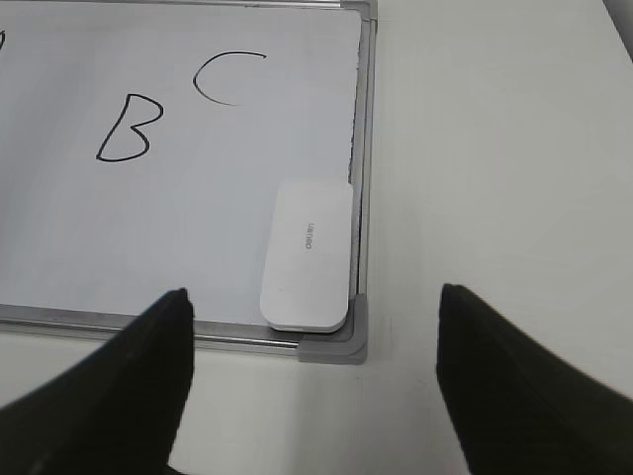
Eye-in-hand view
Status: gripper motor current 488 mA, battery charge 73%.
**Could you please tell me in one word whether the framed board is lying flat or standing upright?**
Flat

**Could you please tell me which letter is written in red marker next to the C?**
It's a B, but in black.

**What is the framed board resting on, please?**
A plain white surface

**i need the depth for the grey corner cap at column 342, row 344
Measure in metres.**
0.324 metres

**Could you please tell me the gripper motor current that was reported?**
The reported gripper motor current is 488 mA.

